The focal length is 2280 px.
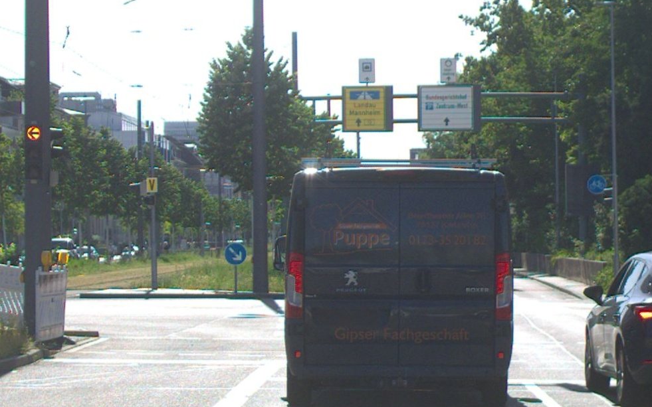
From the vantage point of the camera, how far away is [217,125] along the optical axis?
69498mm

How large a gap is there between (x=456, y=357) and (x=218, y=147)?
163ft

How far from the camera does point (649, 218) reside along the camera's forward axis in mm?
68725

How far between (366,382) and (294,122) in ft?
158

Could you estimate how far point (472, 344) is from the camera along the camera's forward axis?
790 inches

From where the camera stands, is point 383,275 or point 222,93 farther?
point 222,93

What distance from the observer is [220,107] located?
69815 millimetres

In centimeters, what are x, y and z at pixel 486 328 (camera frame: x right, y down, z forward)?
(141, 109, 2007)

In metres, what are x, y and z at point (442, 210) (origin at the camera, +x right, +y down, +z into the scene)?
(1.03, 0.06, 20.08)

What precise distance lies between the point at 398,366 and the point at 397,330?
0.32 meters

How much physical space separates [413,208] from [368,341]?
4.06 ft

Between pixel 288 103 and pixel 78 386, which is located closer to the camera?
pixel 78 386

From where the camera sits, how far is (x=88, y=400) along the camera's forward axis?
2134cm

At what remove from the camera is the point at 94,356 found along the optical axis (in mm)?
29346

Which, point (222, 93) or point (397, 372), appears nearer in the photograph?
point (397, 372)

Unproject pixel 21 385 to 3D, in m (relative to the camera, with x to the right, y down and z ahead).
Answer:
(-3.16, 1.87, 23.53)

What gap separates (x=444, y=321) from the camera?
65.7 ft

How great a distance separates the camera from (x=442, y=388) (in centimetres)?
2046

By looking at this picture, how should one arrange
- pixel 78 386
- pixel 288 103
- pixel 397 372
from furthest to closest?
pixel 288 103
pixel 78 386
pixel 397 372

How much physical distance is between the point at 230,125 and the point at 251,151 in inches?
54.4

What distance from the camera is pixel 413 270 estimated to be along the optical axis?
19936 millimetres

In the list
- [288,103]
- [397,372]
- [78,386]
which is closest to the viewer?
[397,372]

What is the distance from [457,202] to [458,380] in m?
1.56
